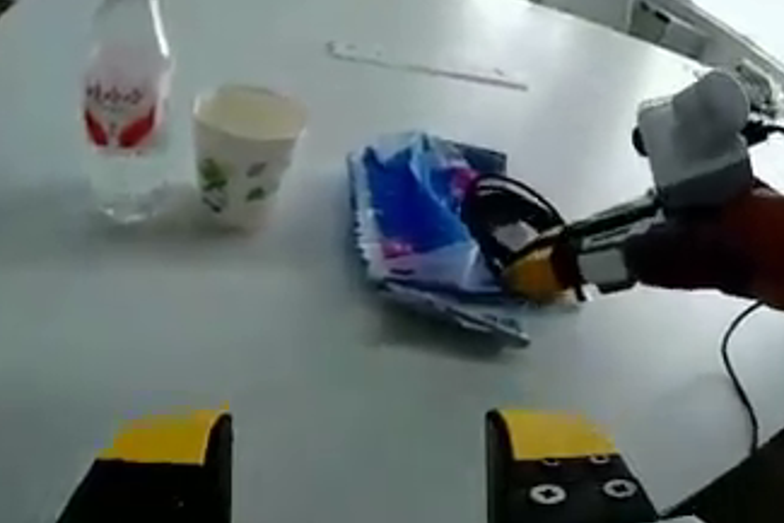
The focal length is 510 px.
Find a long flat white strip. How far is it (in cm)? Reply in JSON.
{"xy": [433, 68], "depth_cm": 65.9}
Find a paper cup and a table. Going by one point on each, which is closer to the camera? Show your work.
Paper cup: at (244, 150), depth ≈ 29.2 cm
Table: at (8, 343), depth ≈ 22.0 cm
Comparison: 22.0 < 29.2
Answer: table
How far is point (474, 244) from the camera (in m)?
0.311
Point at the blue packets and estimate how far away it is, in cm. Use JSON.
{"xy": [416, 220], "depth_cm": 33.7}
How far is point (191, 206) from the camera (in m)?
0.344
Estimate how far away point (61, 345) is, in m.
0.232
